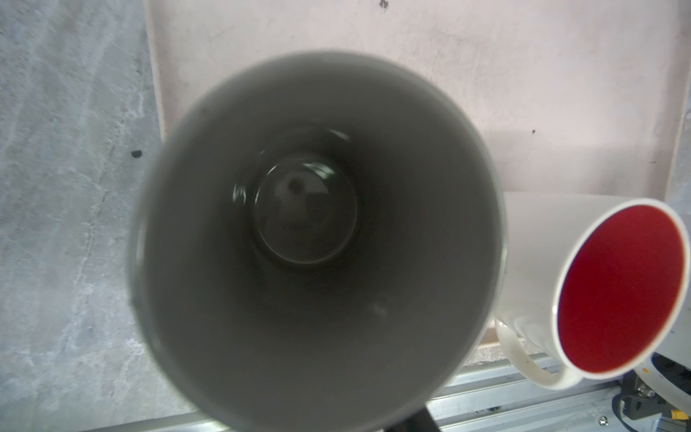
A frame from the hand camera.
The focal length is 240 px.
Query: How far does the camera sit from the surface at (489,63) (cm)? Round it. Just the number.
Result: 17
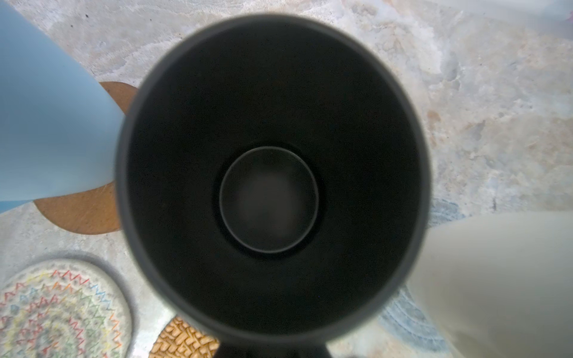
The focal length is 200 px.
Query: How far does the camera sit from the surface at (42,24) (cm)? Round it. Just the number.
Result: 17
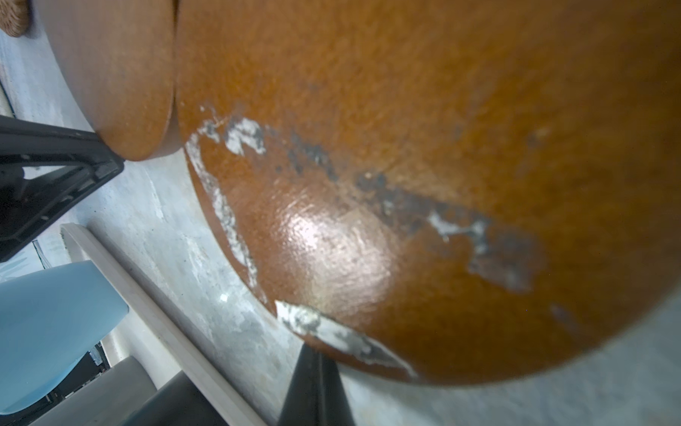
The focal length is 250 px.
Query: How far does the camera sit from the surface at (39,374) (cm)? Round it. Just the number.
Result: 17
